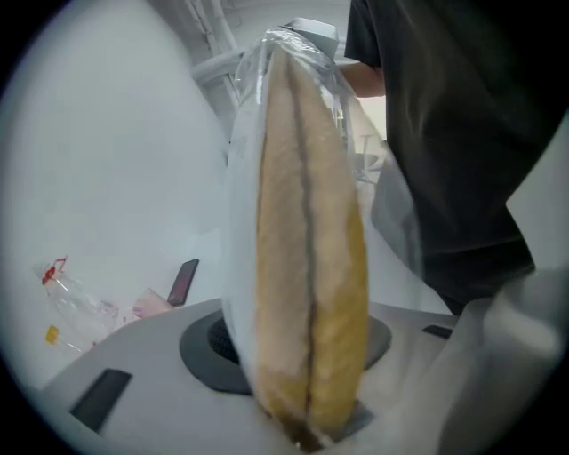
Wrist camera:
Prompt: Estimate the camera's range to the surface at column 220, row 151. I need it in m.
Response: Roughly 1.238 m

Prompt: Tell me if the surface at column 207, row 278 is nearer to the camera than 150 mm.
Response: No

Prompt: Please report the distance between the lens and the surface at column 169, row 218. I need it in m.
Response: Roughly 0.407 m

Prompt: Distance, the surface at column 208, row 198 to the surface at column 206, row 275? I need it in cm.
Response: Roughly 56.8 cm

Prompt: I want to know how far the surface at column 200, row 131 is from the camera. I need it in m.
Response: Roughly 0.851 m

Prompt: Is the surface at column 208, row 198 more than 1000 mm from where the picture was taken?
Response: No

